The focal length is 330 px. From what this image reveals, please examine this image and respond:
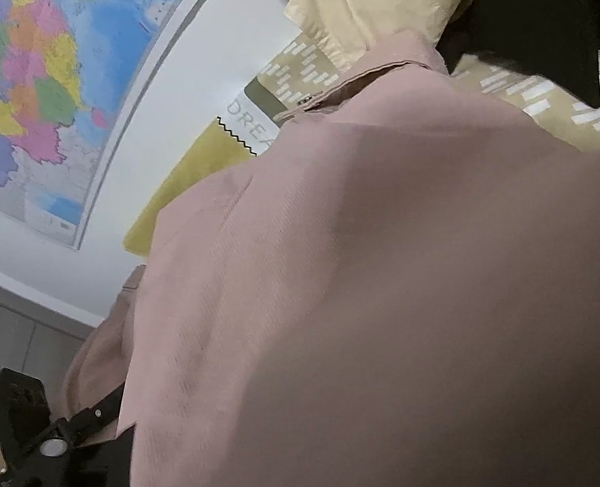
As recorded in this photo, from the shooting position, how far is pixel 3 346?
0.930 m

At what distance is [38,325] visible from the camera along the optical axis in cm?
106.8

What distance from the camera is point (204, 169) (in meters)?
0.371

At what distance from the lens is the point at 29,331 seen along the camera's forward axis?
1032 millimetres

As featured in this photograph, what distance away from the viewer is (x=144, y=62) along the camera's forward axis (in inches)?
11.51
